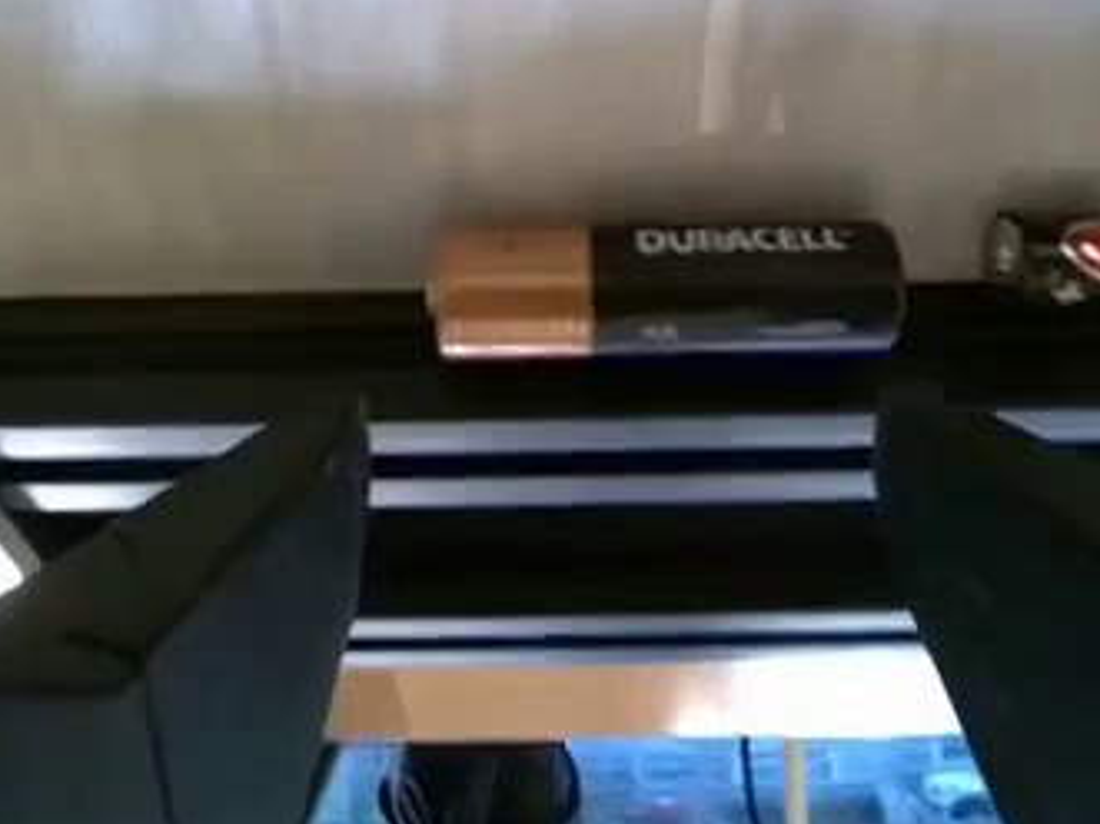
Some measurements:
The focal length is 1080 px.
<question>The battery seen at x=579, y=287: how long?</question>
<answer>1.9in</answer>
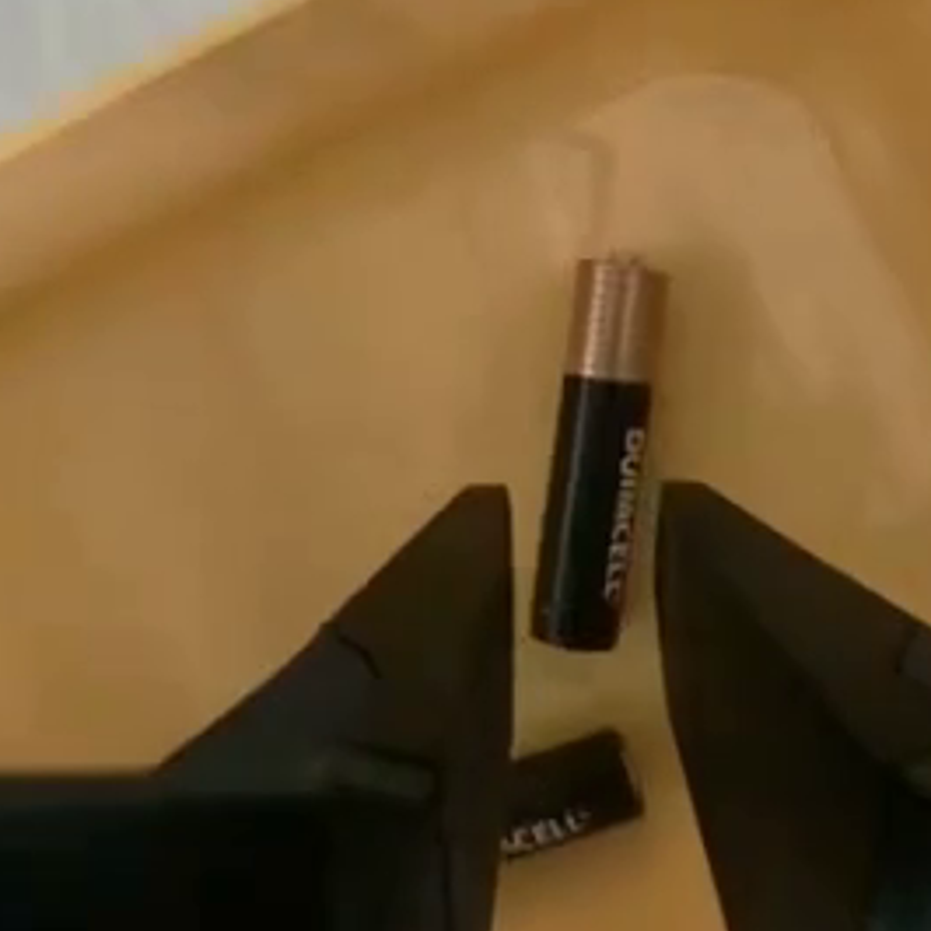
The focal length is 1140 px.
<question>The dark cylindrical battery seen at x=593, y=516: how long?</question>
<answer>1.7in</answer>
